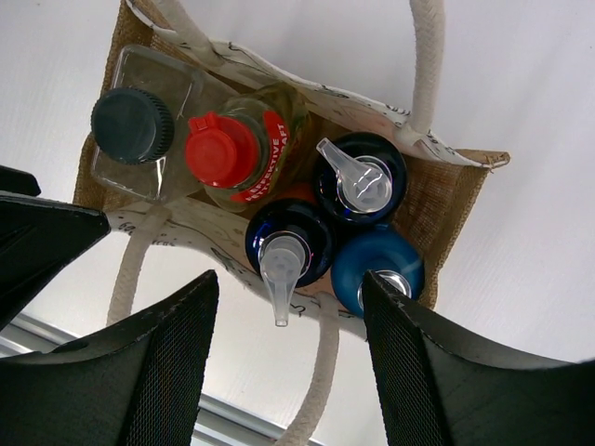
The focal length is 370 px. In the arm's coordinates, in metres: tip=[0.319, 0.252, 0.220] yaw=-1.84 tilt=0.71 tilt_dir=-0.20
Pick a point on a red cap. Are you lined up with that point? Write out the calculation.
Red cap: pixel (221, 146)
Going straight down, the gripper lands at: (292, 257)
Error right in the image ≈ -0.027 m
Error up in the image ≈ 0.052 m
Image right, in the arm's axes = (cos(yaw), sin(yaw)) = (cos(-1.84), sin(-1.84)) = (-0.266, -0.964)
Image up, in the arm's axes = (-sin(yaw), cos(yaw)) = (0.964, -0.266)
Move = error right · image right + error up · image up = -0.027 · (-0.266, -0.964) + 0.052 · (0.964, -0.266) = (0.057, 0.012) m
New position = tip + move = (0.319, 0.252) + (0.057, 0.012) = (0.376, 0.264) m
Length of the move = √(0.057² + 0.012²) = 0.058 m
Lined up (within 0.02 m)? 0.058 ≥ 0.02, so no
